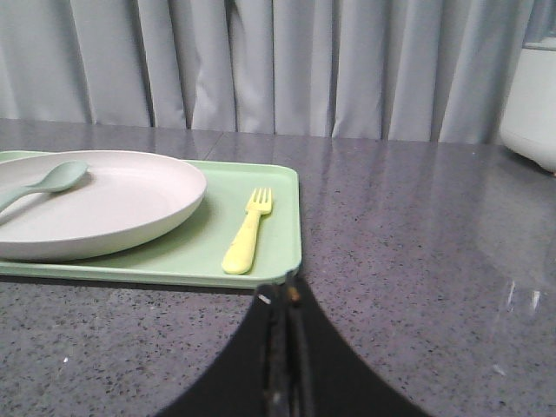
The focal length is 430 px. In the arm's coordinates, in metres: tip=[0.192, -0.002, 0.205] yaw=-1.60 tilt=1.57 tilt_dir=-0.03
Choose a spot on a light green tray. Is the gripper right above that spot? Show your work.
Light green tray: pixel (184, 256)
Where the gripper would land: below the picture
Gap right in the picture: about -0.076 m
Gap up in the picture: about 0.205 m
Picture right, in the arm's axes = (cos(yaw), sin(yaw)) = (cos(-1.60), sin(-1.60)) = (-0.029, -1.000)
Picture up, in the arm's axes = (-sin(yaw), cos(yaw)) = (1.000, -0.029)
Move = gap right * picture right + gap up * picture up = -0.076 * (-0.029, -1.000) + 0.205 * (1.000, -0.029) = (0.207, 0.070) m
Goal = tip + move = (0.192, -0.002) + (0.207, 0.070) = (0.399, 0.068) m
Distance to move = sqrt(0.207^2 + 0.070^2) = 0.219 m
Lined up (within 0.02 m)? 0.219 >= 0.02, so no
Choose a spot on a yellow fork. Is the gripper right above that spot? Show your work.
Yellow fork: pixel (238, 258)
Where the gripper would land: below the picture
Gap right in the picture: about -0.033 m
Gap up in the picture: about 0.195 m
Picture right, in the arm's axes = (cos(yaw), sin(yaw)) = (cos(-1.60), sin(-1.60)) = (-0.029, -1.000)
Picture up, in the arm's axes = (-sin(yaw), cos(yaw)) = (1.000, -0.029)
Move = gap right * picture right + gap up * picture up = -0.033 * (-0.029, -1.000) + 0.195 * (1.000, -0.029) = (0.196, 0.027) m
Goal = tip + move = (0.192, -0.002) + (0.196, 0.027) = (0.388, 0.025) m
Distance to move = sqrt(0.196^2 + 0.027^2) = 0.198 m
Lined up (within 0.02 m)? 0.198 >= 0.02, so no
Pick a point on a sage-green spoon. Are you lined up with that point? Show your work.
Sage-green spoon: pixel (68, 173)
Where the gripper would land: below the picture
Gap right in the picture: about -0.231 m
Gap up in the picture: about 0.350 m
Picture right, in the arm's axes = (cos(yaw), sin(yaw)) = (cos(-1.60), sin(-1.60)) = (-0.029, -1.000)
Picture up, in the arm's axes = (-sin(yaw), cos(yaw)) = (1.000, -0.029)
Move = gap right * picture right + gap up * picture up = -0.231 * (-0.029, -1.000) + 0.350 * (1.000, -0.029) = (0.357, 0.221) m
Goal = tip + move = (0.192, -0.002) + (0.357, 0.221) = (0.549, 0.219) m
Distance to move = sqrt(0.357^2 + 0.221^2) = 0.420 m
Lined up (within 0.02 m)? 0.420 >= 0.02, so no
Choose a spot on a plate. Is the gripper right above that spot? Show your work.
Plate: pixel (132, 197)
Where the gripper would land: below the picture
Gap right in the picture: about -0.156 m
Gap up in the picture: about 0.326 m
Picture right, in the arm's axes = (cos(yaw), sin(yaw)) = (cos(-1.60), sin(-1.60)) = (-0.029, -1.000)
Picture up, in the arm's axes = (-sin(yaw), cos(yaw)) = (1.000, -0.029)
Move = gap right * picture right + gap up * picture up = -0.156 * (-0.029, -1.000) + 0.326 * (1.000, -0.029) = (0.331, 0.147) m
Goal = tip + move = (0.192, -0.002) + (0.331, 0.147) = (0.523, 0.145) m
Distance to move = sqrt(0.331^2 + 0.147^2) = 0.362 m
Lined up (within 0.02 m)? 0.362 >= 0.02, so no
